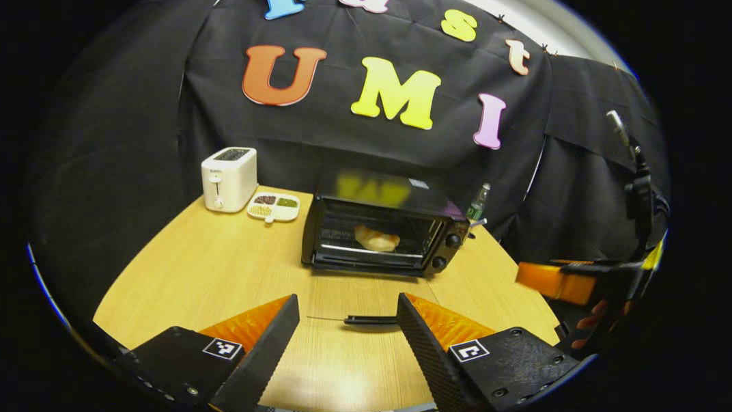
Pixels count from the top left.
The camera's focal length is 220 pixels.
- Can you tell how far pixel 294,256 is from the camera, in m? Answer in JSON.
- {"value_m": 0.428}
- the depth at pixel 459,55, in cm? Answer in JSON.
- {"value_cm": 62.5}
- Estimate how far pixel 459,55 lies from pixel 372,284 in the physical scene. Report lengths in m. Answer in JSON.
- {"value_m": 0.980}
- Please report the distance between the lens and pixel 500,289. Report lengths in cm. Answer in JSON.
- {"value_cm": 43.9}
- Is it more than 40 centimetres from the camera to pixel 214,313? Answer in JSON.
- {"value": false}
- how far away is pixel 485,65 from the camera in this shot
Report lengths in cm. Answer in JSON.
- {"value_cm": 64.8}
